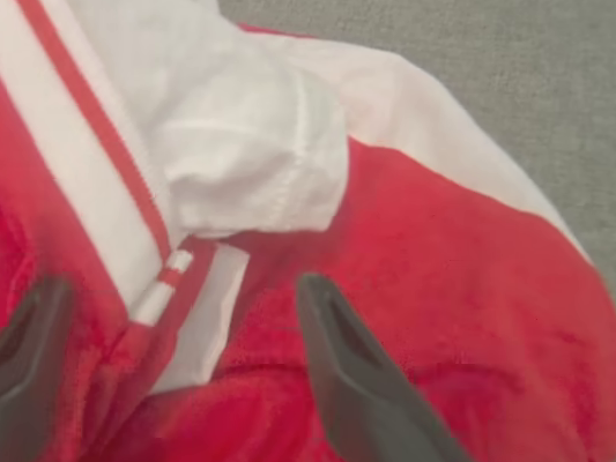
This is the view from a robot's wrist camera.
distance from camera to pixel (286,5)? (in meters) about 0.248 meters
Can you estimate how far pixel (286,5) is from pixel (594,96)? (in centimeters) about 12.3 centimeters
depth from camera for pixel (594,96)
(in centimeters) about 20.5 centimeters
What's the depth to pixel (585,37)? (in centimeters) about 22.1 centimeters
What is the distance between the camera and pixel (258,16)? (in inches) about 9.7 inches
